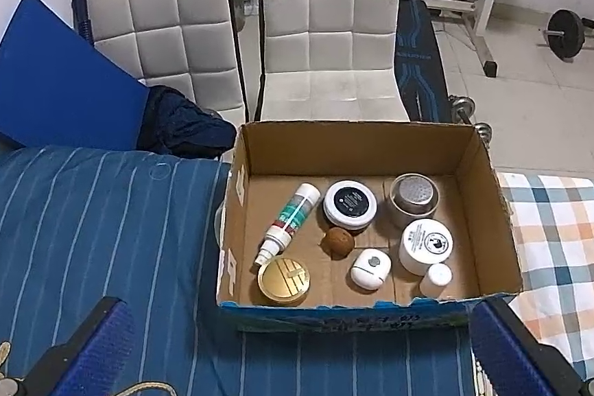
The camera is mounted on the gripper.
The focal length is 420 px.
Prompt: Sweeping the brown ball away from the small white cap located at column 436, row 276 means moving it which way in the image, right or left?
(1) right (2) left
Response: (2) left

Prompt: When the small white cap located at column 436, row 276 is pulled away from the brown ball, which side of the small white cap located at column 436, row 276 goes first, right or left?
(1) right (2) left
Response: (1) right

Prompt: To find the metal tin located at column 414, row 196 in a copy of this photo flipped top-to-bottom, should you look on the right or left?
(1) left (2) right
Response: (2) right

